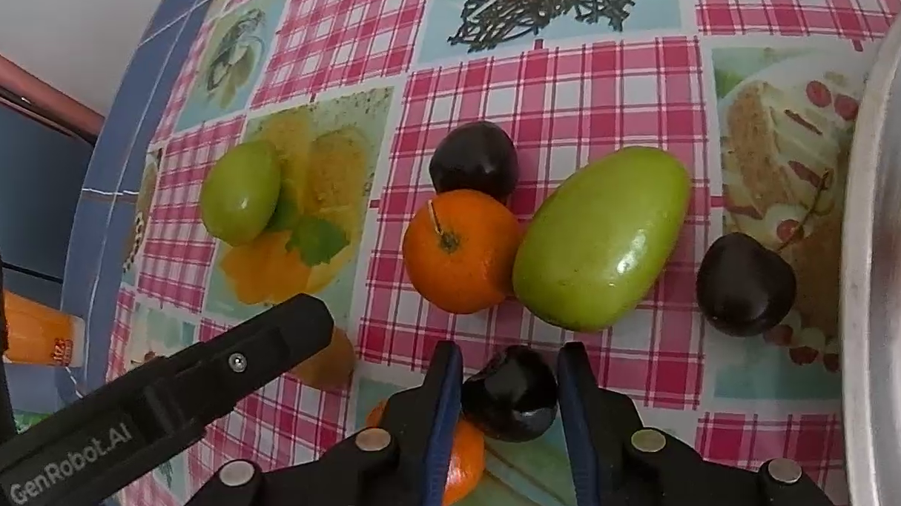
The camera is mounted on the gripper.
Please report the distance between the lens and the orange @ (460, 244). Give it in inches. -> 4.9 inches
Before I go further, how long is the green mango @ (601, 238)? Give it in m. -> 0.051 meters
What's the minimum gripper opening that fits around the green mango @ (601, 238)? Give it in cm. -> 3.4 centimeters
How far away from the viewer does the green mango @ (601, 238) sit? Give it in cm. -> 10.5 centimeters
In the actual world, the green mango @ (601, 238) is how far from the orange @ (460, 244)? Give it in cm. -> 3.9 centimeters
